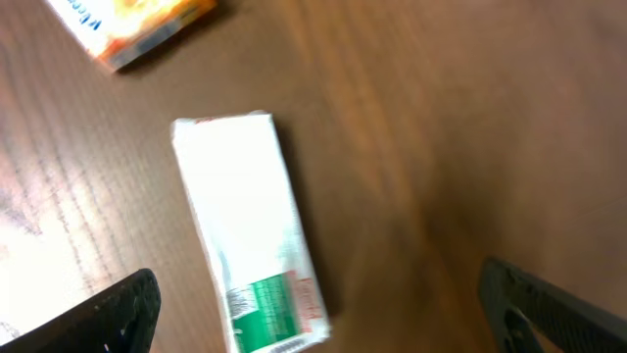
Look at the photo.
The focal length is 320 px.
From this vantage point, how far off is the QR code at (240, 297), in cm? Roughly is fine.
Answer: 16 cm
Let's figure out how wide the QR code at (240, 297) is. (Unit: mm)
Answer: 13 mm
